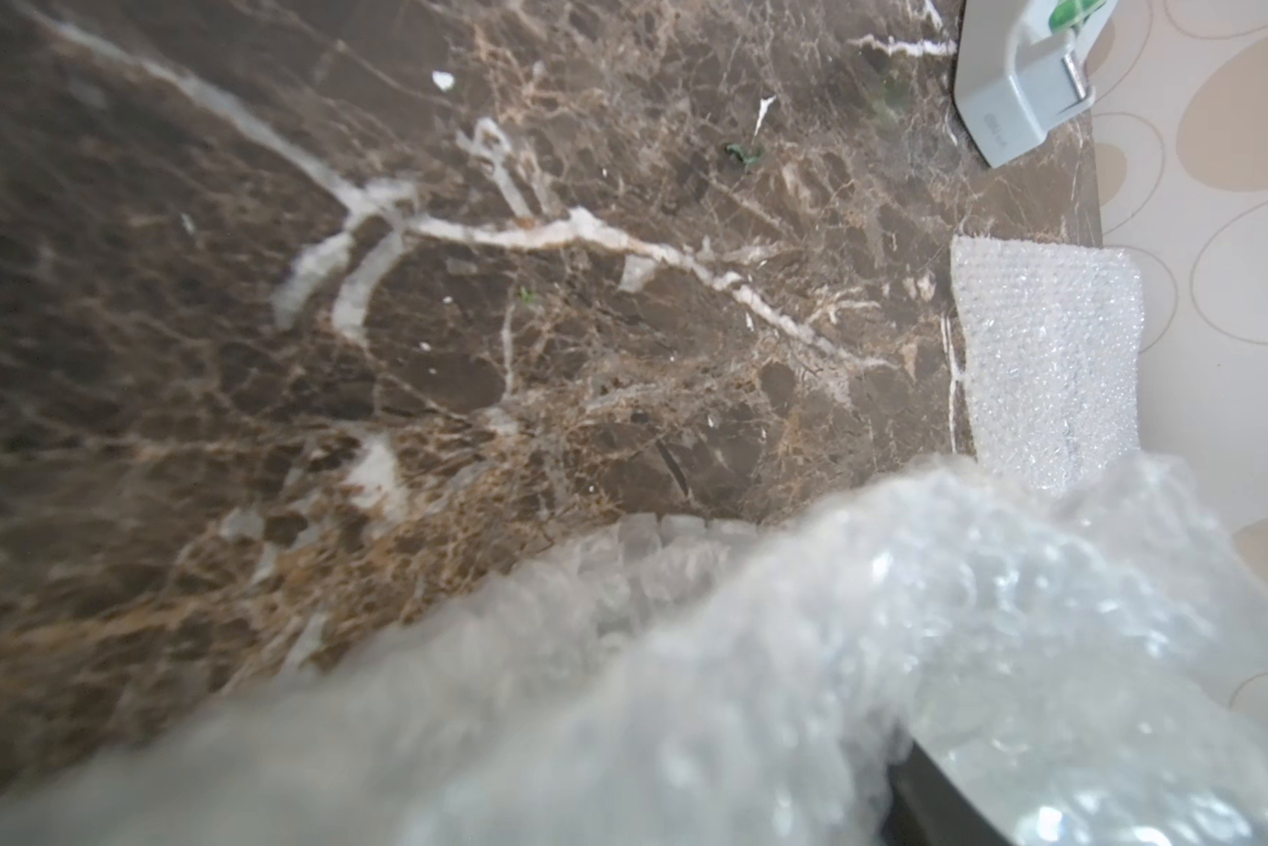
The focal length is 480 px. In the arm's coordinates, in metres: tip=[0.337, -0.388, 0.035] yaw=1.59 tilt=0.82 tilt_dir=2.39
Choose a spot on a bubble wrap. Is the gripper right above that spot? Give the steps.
Bubble wrap: pixel (1049, 301)
Spot straight below the gripper: (603, 656)
Offset right in the image ~ 0.297 m
Offset up in the image ~ 0.130 m
Image right, in the arm's axes = (cos(yaw), sin(yaw)) = (cos(1.59), sin(1.59)) = (-0.019, 1.000)
Image up, in the arm's axes = (-sin(yaw), cos(yaw)) = (-1.000, -0.019)
Move = offset right * image right + offset up * image up = 0.297 * (-0.019, 1.000) + 0.130 * (-1.000, -0.019) = (-0.136, 0.295) m
New position = tip + move = (0.337, -0.388) + (-0.136, 0.295) = (0.201, -0.093) m
Distance to move = sqrt((-0.136)**2 + 0.295**2) = 0.325 m
Lined up (within 0.02 m)? 0.325 >= 0.02, so no
